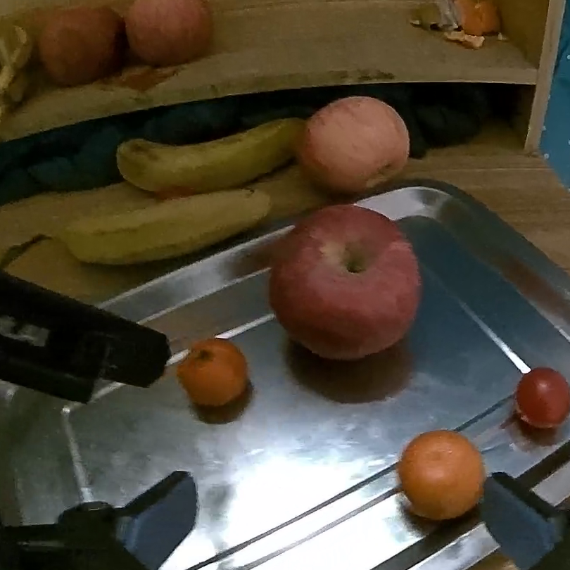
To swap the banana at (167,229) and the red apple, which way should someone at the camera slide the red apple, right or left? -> left
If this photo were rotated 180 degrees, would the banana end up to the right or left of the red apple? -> right
